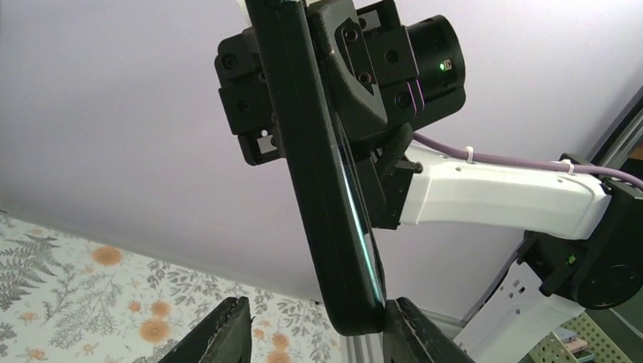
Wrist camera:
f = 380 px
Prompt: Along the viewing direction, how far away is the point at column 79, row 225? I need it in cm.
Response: 67.4 cm

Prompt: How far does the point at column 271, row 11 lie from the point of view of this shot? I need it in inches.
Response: 3.3 in

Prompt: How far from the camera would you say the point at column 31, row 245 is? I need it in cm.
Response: 59.7 cm

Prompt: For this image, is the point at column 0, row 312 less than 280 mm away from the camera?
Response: no

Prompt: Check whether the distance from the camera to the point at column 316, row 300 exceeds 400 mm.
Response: yes

